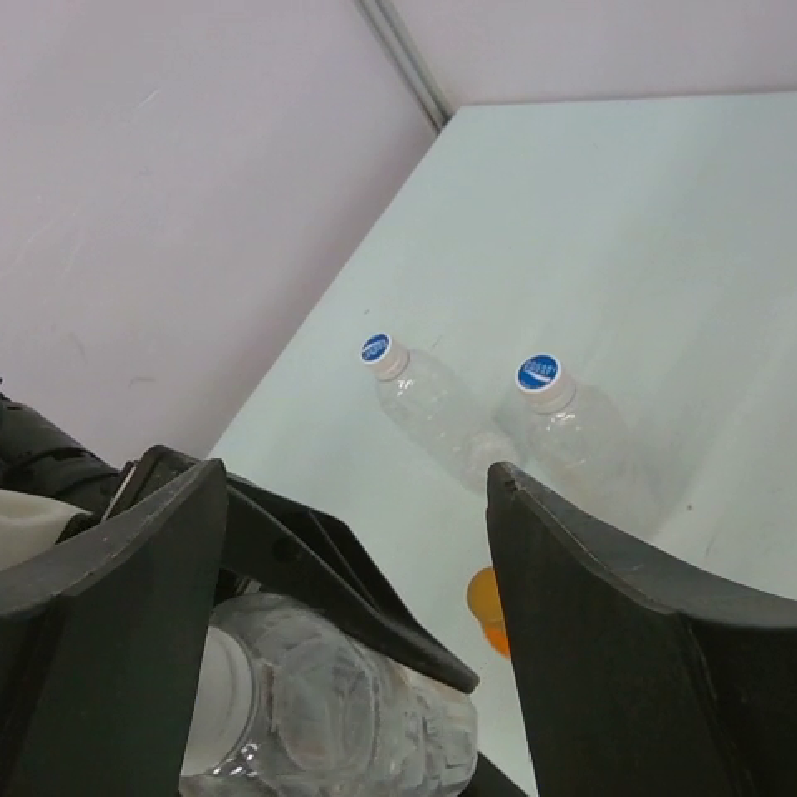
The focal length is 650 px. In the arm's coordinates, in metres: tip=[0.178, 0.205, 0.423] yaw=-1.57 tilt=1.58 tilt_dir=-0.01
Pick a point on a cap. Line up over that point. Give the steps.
Cap: at (545, 382)
Spot straight below the gripper: (713, 766)
Gap right in the picture ≈ 0.003 m
Gap up in the picture ≈ 0.168 m
Picture right, in the arm's axes = (cos(yaw), sin(yaw)) = (cos(-1.57), sin(-1.57)) = (0.001, -1.000)
Picture up, in the arm's axes = (-sin(yaw), cos(yaw)) = (1.000, 0.001)
Move = gap right * picture right + gap up * picture up = 0.003 * (0.001, -1.000) + 0.168 * (1.000, 0.001) = (0.168, -0.003) m
New position = tip + move = (0.178, 0.205) + (0.168, -0.003) = (0.346, 0.202) m
Length of the move = sqrt(0.168^2 + (-0.003)^2) = 0.168 m
Lined up before moving (within 0.02 m)? 0.168 >= 0.02, so no
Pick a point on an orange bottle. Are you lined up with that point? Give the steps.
Orange bottle: at (482, 593)
Spot straight below the gripper: (713, 766)
Gap right in the picture ≈ -0.092 m
Gap up in the picture ≈ 0.096 m
Picture right, in the arm's axes = (cos(yaw), sin(yaw)) = (cos(-1.57), sin(-1.57)) = (0.001, -1.000)
Picture up, in the arm's axes = (-sin(yaw), cos(yaw)) = (1.000, 0.001)
Move = gap right * picture right + gap up * picture up = -0.092 * (0.001, -1.000) + 0.096 * (1.000, 0.001) = (0.096, 0.092) m
New position = tip + move = (0.178, 0.205) + (0.096, 0.092) = (0.274, 0.297) m
Length of the move = sqrt(0.096^2 + 0.092^2) = 0.133 m
Lined up (within 0.02 m)? 0.133 >= 0.02, so no
